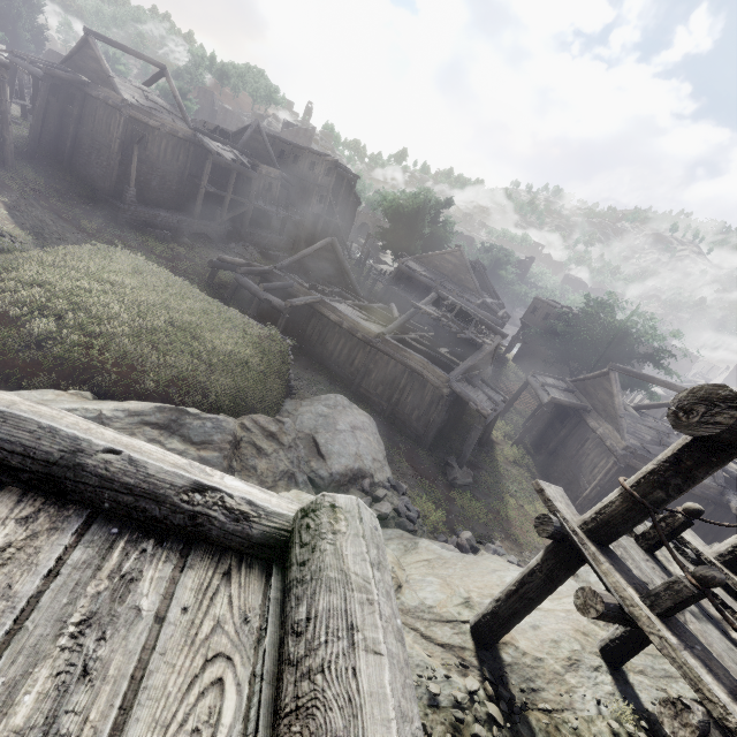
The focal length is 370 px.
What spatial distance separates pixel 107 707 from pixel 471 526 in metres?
15.8

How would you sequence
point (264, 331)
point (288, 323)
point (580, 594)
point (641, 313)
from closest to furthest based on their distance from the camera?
point (580, 594) → point (264, 331) → point (288, 323) → point (641, 313)

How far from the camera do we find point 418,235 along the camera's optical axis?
48.7 metres

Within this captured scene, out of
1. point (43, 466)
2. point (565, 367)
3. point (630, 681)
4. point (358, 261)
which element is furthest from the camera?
point (358, 261)

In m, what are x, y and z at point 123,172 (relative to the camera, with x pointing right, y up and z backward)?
(-16.77, 13.45, -25.25)

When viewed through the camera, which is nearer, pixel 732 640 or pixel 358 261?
pixel 732 640

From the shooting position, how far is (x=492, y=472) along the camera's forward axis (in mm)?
19875

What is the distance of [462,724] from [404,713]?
4.70 metres

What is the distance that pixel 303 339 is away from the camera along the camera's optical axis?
22.5m

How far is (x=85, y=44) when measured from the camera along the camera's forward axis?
2427cm

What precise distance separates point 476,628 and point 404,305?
116 ft

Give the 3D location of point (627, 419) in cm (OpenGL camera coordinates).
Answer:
(1332, -264, -1898)

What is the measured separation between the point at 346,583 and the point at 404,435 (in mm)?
17870

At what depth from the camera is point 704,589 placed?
3.39 meters

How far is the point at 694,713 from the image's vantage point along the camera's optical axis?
2.88 meters

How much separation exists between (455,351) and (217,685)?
79.4ft

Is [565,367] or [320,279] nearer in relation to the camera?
[320,279]

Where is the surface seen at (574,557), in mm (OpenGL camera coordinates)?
(2589, -2386, -4641)

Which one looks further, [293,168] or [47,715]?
[293,168]

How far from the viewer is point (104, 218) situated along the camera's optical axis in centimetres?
2402

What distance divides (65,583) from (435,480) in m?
16.6

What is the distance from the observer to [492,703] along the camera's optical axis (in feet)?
16.5

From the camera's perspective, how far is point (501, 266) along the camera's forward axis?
79.2 m
